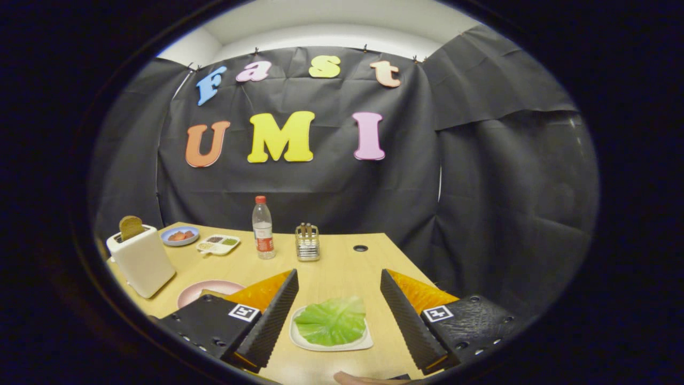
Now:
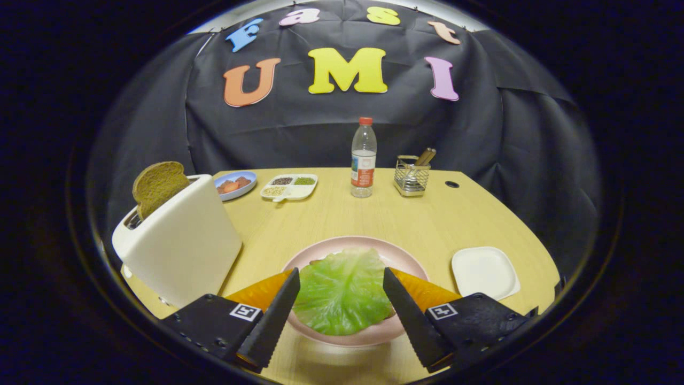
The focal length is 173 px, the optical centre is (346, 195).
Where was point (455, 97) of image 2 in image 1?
[381, 155]
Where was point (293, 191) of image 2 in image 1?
[218, 248]
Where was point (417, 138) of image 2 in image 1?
[341, 204]
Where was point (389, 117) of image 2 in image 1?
[312, 186]
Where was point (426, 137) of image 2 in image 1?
[351, 202]
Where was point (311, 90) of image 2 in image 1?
[249, 159]
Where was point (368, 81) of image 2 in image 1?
[296, 149]
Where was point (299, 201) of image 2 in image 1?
[219, 256]
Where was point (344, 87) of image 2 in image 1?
[275, 157]
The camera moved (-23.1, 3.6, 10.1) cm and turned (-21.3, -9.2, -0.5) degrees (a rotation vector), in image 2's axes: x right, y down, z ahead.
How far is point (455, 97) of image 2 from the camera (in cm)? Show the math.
Match in image 1: (381, 155)
Lens distortion: too large to triangulate
Depth: about 60.3 cm
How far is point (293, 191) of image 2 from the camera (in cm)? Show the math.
Match in image 1: (218, 248)
Lens distortion: too large to triangulate
Depth: about 47.2 cm
